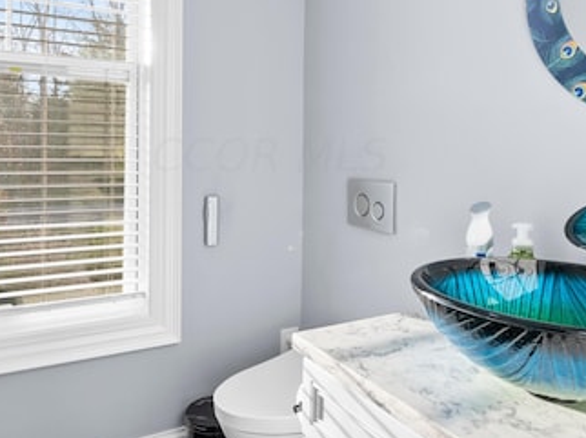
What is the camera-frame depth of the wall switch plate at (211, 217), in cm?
188.0
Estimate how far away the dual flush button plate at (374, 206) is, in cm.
167.6
